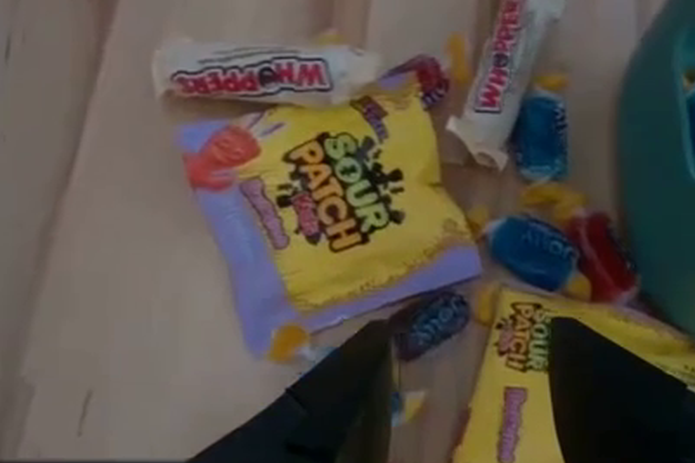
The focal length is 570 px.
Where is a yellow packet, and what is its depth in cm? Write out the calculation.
Position in the image: (335, 217)
Edges: (219, 246), (440, 168)
Size in the image = √((440 − 219)² + (246 − 168)²) = 234 px
Real size ≈ 7.8 cm
Distance = focal length × real size ÷ size in the image = 570 × 7.8 ÷ 234 = 19.0 cm
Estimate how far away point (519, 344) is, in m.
0.187
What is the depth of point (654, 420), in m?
0.066
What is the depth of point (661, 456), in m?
0.063
